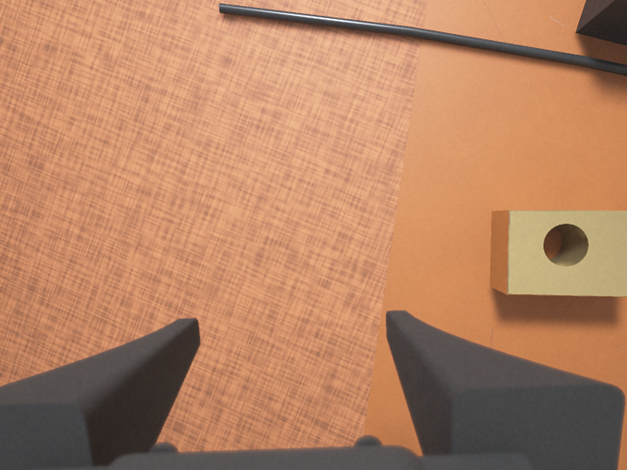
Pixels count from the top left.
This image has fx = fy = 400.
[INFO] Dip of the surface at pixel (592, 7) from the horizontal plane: 90 deg
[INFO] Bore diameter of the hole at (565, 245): 0.02 m
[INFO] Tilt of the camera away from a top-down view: 5 deg
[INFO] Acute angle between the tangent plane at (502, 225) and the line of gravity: 0 deg
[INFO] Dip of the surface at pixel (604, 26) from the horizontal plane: 90 deg
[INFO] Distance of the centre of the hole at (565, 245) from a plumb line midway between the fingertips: 0.14 m
